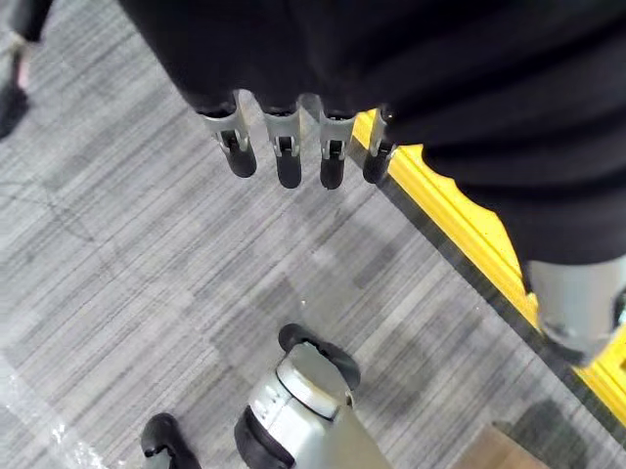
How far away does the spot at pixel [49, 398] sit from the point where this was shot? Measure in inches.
22.6 inches

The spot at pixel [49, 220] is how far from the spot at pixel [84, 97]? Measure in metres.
0.252 metres

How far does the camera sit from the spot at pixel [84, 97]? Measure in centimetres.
60.0 centimetres

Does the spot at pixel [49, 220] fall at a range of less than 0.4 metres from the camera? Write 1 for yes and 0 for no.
0

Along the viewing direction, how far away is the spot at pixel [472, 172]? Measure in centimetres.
7.6 centimetres

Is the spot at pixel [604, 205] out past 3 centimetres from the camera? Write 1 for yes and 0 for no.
1

